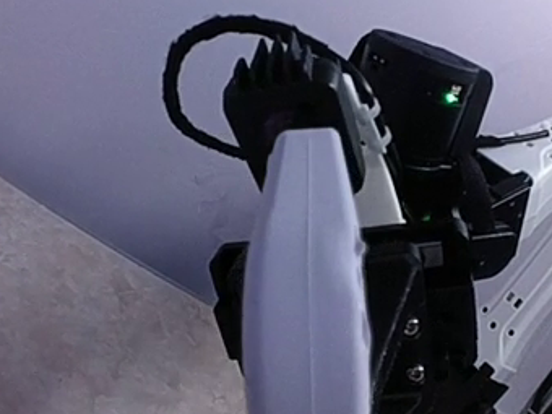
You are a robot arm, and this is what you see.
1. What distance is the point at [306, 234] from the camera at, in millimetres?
About 65 mm.
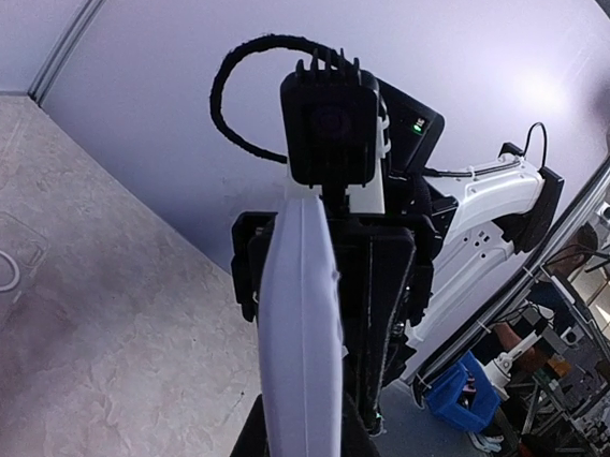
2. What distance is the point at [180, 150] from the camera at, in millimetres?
About 661 mm.
